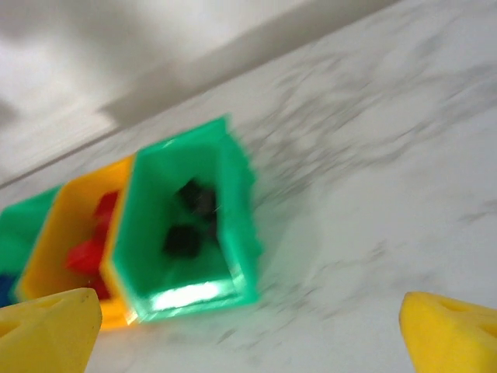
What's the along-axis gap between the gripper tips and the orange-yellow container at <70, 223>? The orange-yellow container at <70, 223> is 25.1 cm ahead.
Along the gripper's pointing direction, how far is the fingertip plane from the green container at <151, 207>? Close to 22.5 cm.
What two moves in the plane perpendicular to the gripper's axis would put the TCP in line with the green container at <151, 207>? To center the green container at <151, 207> on the tool axis, the gripper moves 11.0 cm to the left and 8.7 cm down.
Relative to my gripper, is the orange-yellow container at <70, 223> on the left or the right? I'm going with left.
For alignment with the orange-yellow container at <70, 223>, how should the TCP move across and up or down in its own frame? It's 22.3 cm to the left and 12.3 cm down in the gripper's frame.
